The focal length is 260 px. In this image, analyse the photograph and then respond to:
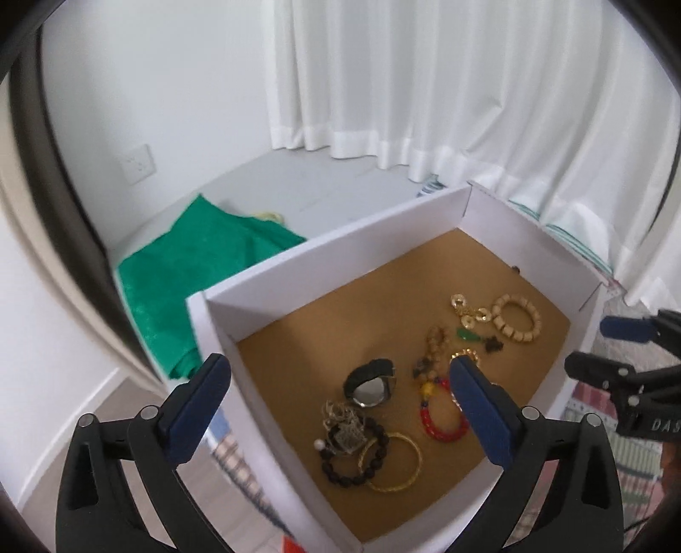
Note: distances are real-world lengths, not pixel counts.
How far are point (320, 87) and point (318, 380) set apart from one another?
754 millimetres

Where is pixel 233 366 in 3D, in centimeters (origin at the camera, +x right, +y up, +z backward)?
(-9.6, -7.8, -22.0)

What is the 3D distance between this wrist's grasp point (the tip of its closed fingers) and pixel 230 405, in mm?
109

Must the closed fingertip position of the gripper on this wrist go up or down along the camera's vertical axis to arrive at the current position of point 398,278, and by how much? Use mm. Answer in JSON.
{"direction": "up", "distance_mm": 39}

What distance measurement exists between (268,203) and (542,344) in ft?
1.988

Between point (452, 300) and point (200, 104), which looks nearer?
point (452, 300)

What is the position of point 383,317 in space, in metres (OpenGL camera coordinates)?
(0.059, -0.047, -0.341)

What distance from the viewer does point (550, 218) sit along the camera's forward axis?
1.533ft

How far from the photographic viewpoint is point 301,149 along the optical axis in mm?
809

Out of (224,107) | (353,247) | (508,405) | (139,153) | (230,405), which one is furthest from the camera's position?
(224,107)

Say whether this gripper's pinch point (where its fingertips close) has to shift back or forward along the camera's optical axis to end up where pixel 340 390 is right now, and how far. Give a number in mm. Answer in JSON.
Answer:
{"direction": "forward", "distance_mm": 146}

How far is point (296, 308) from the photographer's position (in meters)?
0.348

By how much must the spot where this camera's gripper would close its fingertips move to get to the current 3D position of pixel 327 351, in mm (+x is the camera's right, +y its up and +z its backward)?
(-13, -49, -180)

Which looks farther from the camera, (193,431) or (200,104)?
(200,104)

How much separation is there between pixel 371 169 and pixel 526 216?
0.452 m

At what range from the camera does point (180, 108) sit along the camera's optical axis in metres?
0.497

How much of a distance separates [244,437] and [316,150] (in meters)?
0.840

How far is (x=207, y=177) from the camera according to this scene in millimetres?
687

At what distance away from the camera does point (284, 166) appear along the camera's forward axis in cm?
71.9

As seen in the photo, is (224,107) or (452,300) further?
(224,107)

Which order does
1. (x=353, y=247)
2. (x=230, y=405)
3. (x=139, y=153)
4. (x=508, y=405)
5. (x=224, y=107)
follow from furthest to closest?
1. (x=224, y=107)
2. (x=139, y=153)
3. (x=353, y=247)
4. (x=230, y=405)
5. (x=508, y=405)

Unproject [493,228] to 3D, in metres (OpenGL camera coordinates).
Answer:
(0.277, 0.095, -0.405)

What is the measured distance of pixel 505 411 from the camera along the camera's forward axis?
2.53 inches

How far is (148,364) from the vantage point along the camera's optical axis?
524 mm

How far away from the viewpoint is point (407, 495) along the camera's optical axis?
0.192 meters

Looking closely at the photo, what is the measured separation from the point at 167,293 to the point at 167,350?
0.111 m

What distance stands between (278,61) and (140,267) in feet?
2.316
